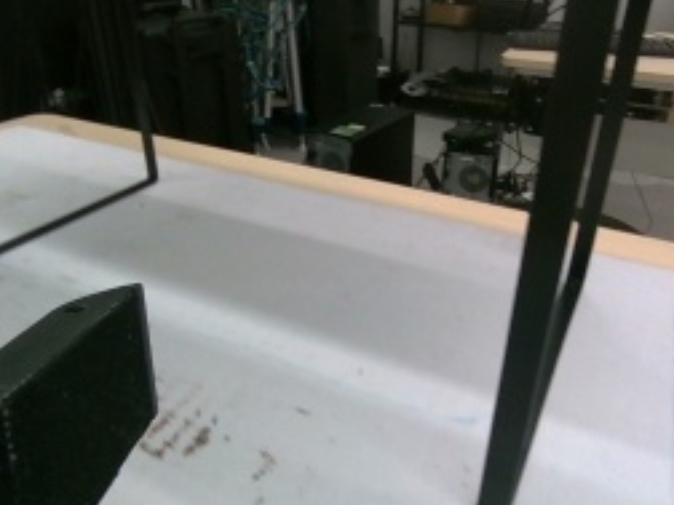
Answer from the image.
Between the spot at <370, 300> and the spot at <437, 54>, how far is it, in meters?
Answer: The distance is about 3.21 meters.
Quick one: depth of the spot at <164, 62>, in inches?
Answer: Around 75 inches.
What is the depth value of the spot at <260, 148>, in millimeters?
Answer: Estimated at 2532 millimeters.
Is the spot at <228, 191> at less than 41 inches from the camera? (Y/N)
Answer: Y
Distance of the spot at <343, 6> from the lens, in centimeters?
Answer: Somewhere near 230 centimeters.
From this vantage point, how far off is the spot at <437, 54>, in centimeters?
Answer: 329 centimeters, roughly.
